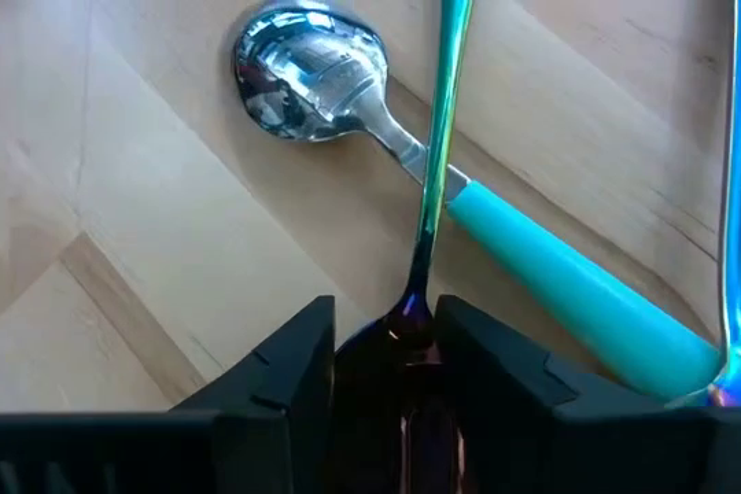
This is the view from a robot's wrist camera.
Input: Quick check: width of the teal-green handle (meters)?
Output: 0.015 meters.
